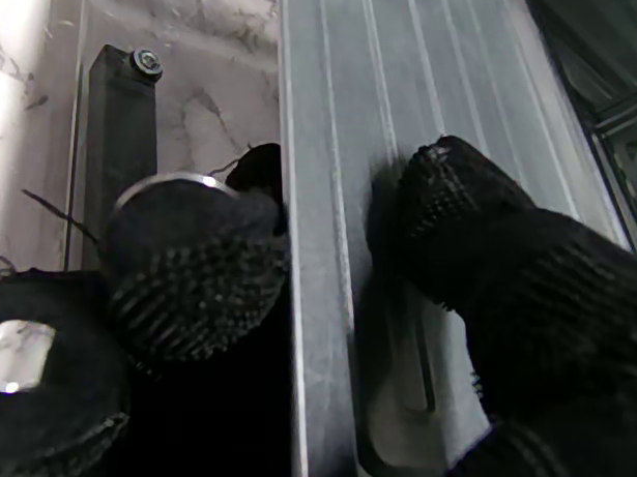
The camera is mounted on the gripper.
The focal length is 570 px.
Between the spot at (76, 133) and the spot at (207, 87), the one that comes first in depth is the spot at (76, 133).
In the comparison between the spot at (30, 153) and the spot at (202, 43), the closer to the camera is the spot at (30, 153).
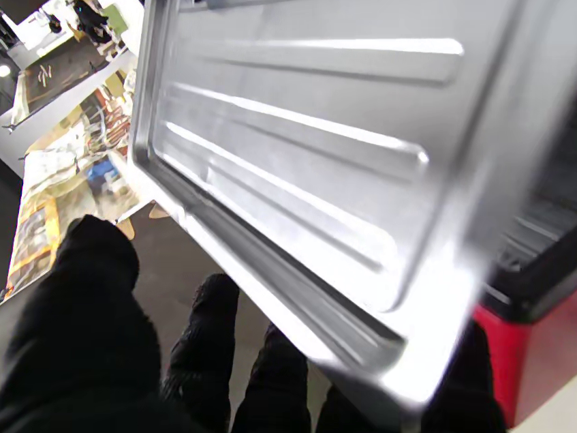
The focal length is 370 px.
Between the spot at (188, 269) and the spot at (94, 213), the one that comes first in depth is the spot at (188, 269).
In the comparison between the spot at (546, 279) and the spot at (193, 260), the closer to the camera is the spot at (546, 279).
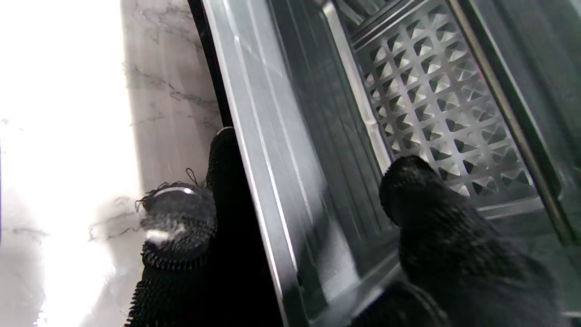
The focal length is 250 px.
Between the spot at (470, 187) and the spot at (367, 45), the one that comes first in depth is the spot at (470, 187).
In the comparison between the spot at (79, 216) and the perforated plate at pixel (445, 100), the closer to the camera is the spot at (79, 216).
